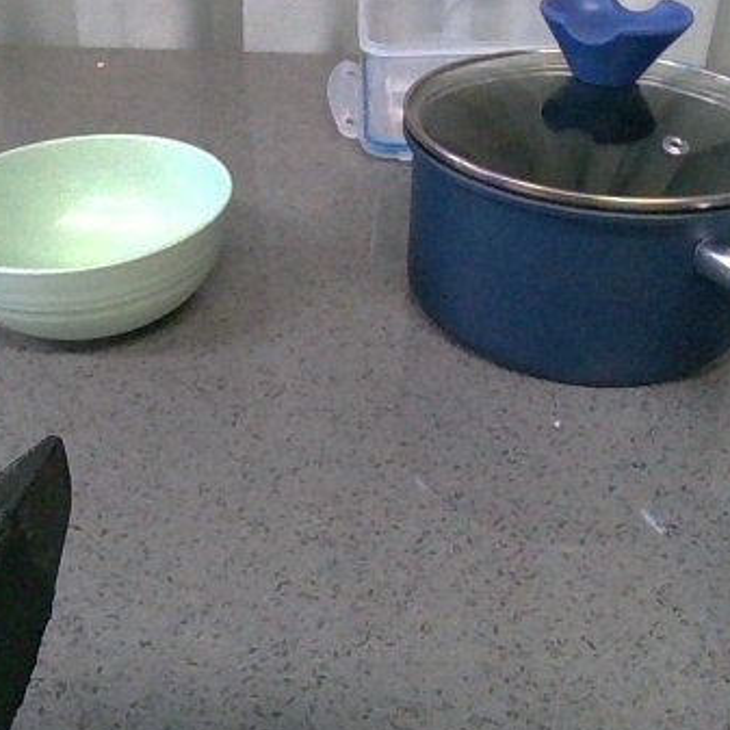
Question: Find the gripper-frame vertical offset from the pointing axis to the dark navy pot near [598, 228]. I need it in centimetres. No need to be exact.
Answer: down 7

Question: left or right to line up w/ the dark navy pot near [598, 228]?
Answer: right

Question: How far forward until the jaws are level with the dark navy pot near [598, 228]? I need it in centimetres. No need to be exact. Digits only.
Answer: 20

